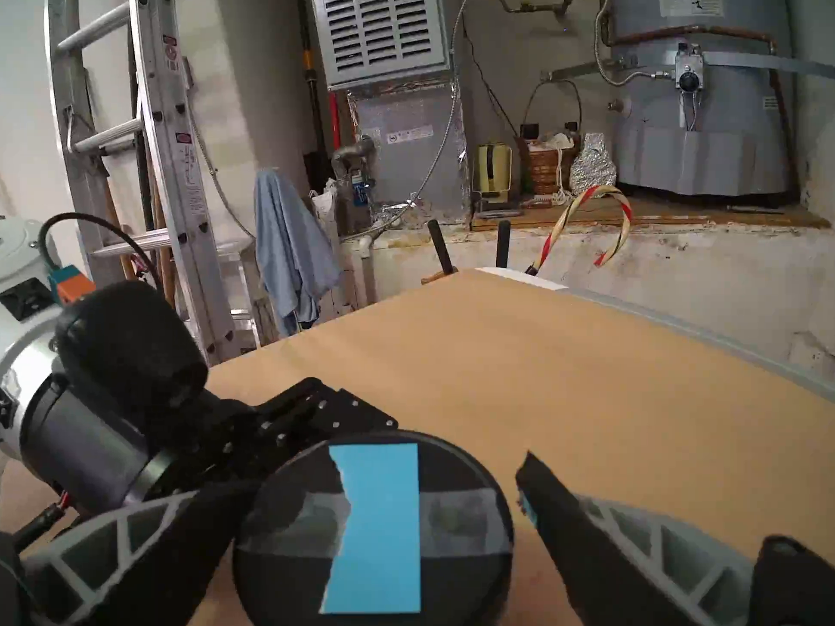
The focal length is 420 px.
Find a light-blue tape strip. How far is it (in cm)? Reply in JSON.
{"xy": [375, 566], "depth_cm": 9.1}
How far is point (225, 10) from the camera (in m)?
1.070
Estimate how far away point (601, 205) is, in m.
1.287
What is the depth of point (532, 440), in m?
0.231
